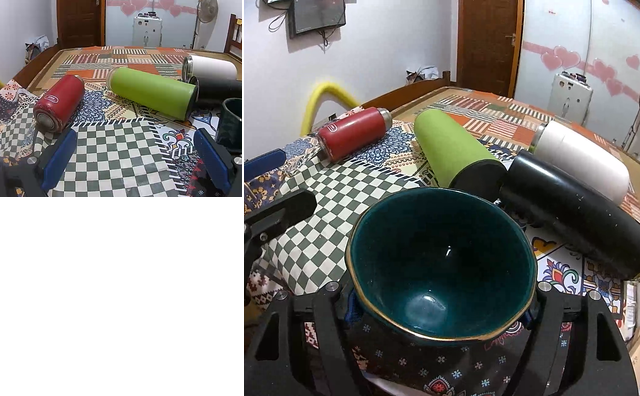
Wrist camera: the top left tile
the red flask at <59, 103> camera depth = 8.3 in
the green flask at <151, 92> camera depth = 9.6 in
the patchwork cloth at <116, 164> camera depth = 7.1 in
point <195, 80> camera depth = 10.0 in
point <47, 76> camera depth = 31.9 in
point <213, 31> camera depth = 63.5 in
